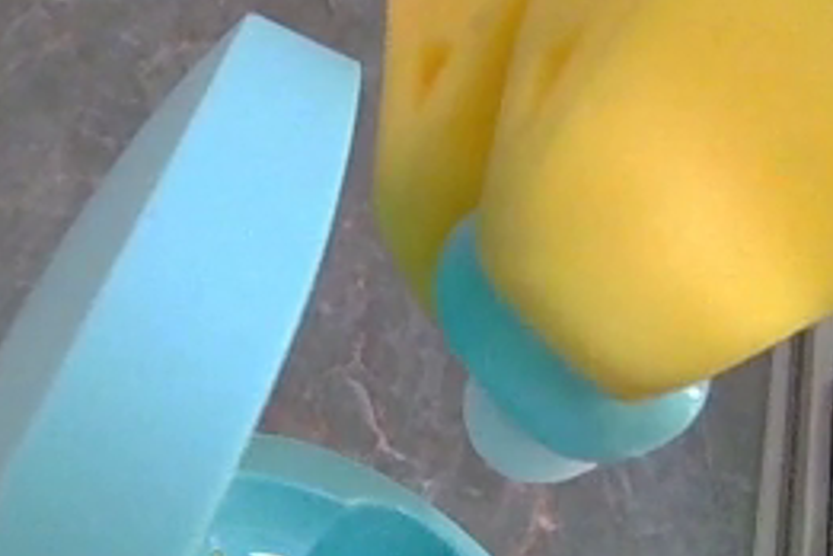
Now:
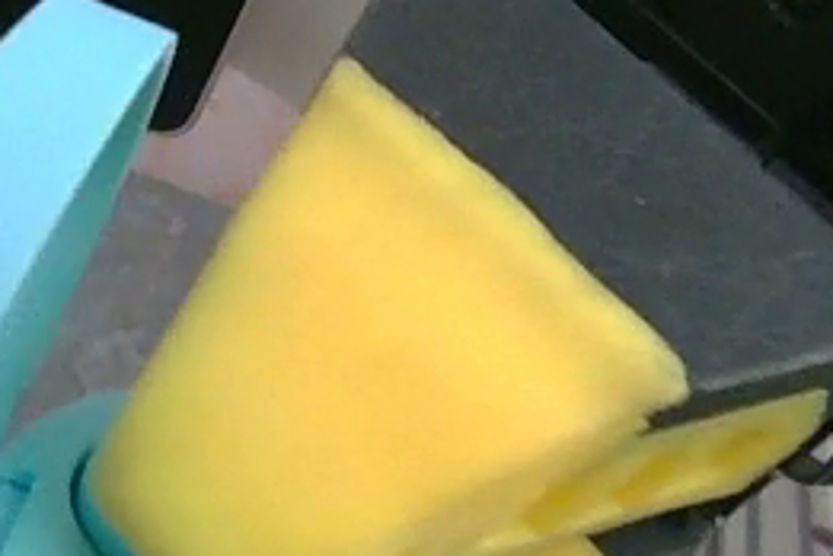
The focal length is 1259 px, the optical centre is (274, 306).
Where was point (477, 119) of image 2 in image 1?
moved
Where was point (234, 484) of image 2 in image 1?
moved
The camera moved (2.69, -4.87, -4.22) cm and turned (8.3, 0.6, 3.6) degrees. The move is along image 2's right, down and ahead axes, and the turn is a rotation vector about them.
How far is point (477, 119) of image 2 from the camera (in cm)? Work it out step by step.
Same point in image 1: it moved, so can't triangulate
Depth by eye ≈ 9.2 cm
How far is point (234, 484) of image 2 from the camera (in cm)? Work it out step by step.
Same point in image 1: it moved, so can't triangulate
Depth by eye ≈ 8.1 cm
